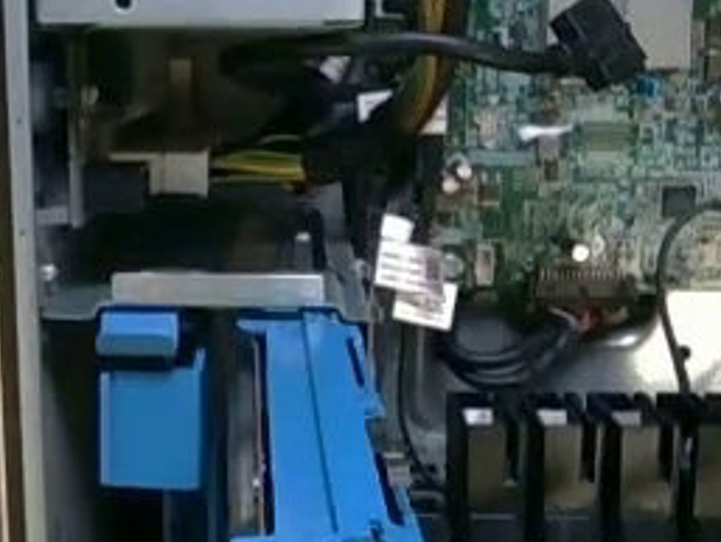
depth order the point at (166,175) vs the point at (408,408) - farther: The point at (408,408)
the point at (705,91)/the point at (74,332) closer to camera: The point at (74,332)
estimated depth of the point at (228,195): 29.4 cm
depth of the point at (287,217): 29.5 cm
